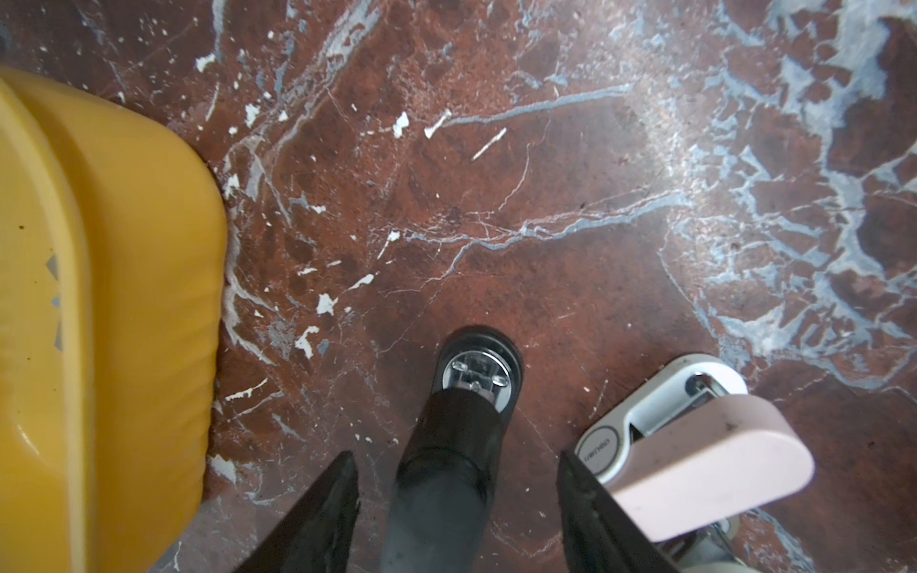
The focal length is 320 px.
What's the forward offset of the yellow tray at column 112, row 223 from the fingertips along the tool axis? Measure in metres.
Roughly 0.035m.

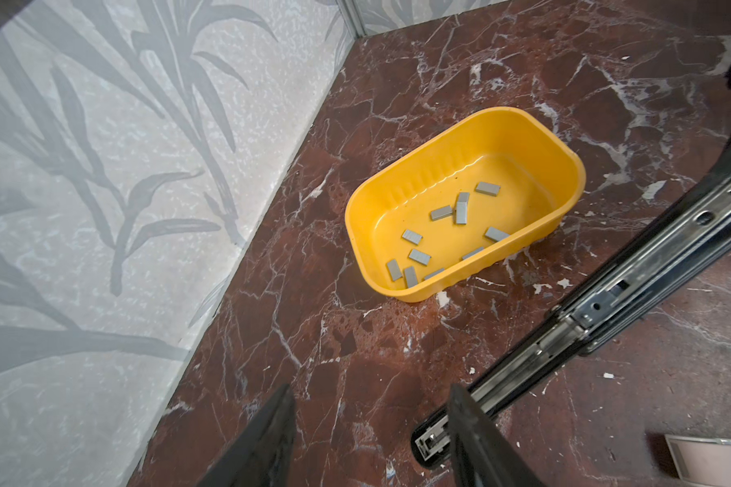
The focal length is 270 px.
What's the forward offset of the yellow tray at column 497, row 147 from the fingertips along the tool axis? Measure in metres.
Roughly 0.319m.

